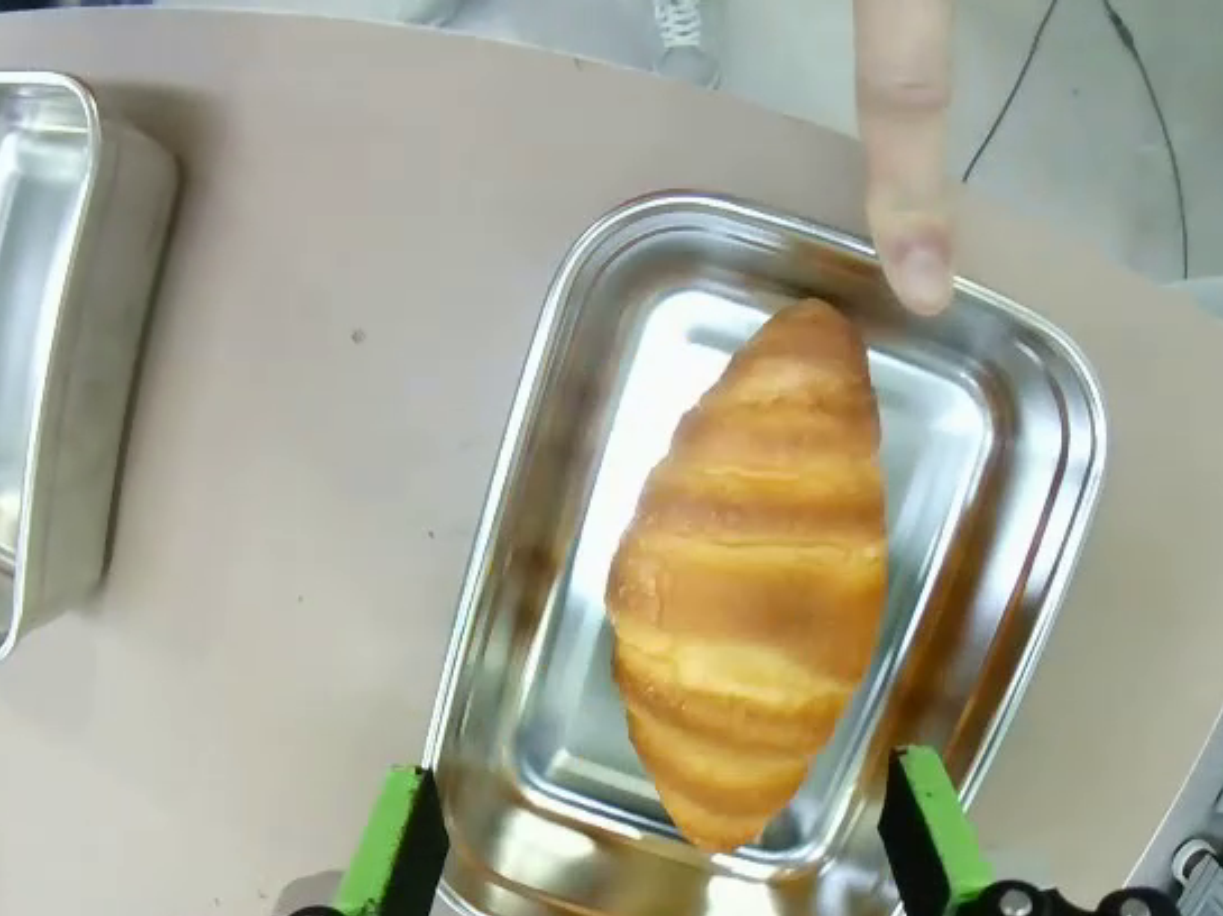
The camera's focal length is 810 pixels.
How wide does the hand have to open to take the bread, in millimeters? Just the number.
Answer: 66
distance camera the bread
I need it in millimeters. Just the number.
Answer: 178
